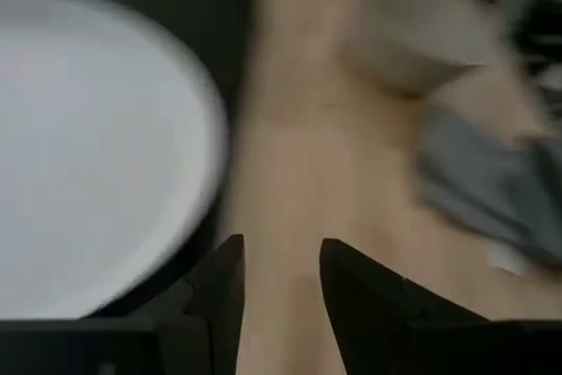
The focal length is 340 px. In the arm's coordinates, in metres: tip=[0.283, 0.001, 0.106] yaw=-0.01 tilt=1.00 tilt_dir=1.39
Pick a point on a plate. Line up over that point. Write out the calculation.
Plate: pixel (42, 156)
Where the gripper would land: (223, 330)
Offset right in the picture ~ -0.127 m
Offset up in the picture ~ 0.097 m
Picture right, in the arm's axes = (cos(yaw), sin(yaw)) = (cos(-0.01), sin(-0.01)) = (1.000, -0.010)
Picture up, in the arm's axes = (-sin(yaw), cos(yaw)) = (0.010, 1.000)
Move = offset right * picture right + offset up * picture up = -0.127 * (1.000, -0.010) + 0.097 * (0.010, 1.000) = (-0.126, 0.098) m
Target = tip + move = (0.283, 0.001) + (-0.126, 0.098) = (0.157, 0.099) m
Length of the move = sqrt((-0.126)**2 + 0.098**2) = 0.160 m
Lined up already (within 0.02 m)? 0.160 >= 0.02, so no
